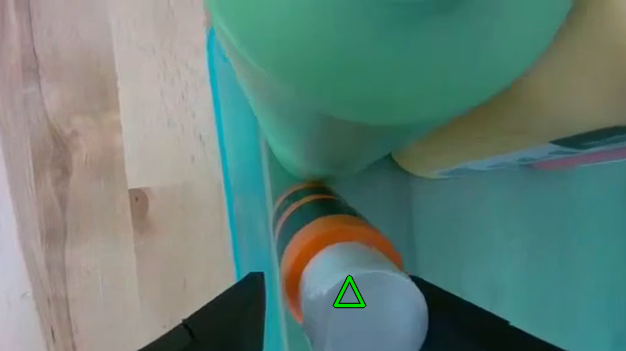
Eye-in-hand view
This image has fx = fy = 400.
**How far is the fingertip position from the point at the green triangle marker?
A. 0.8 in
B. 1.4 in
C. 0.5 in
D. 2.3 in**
B

